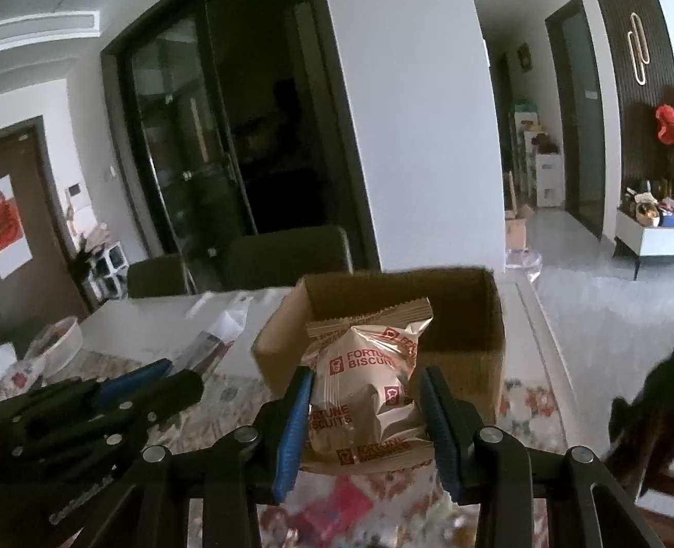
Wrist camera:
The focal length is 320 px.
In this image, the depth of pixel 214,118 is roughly 1.5 meters.
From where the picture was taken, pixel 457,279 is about 0.3 meters away.
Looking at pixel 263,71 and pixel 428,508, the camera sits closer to pixel 428,508.
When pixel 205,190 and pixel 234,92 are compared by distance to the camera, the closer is pixel 234,92.
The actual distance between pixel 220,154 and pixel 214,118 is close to 0.2 meters.
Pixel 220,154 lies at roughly 1.6 meters from the camera.
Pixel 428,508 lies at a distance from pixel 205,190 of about 1.9 meters.
